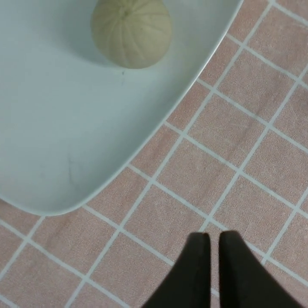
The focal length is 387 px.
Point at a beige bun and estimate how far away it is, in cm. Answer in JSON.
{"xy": [132, 31], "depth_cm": 23.7}
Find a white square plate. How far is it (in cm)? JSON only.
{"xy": [21, 141], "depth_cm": 27.4}
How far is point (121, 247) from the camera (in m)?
0.274
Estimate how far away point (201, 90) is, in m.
0.287
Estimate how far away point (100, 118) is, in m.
0.276
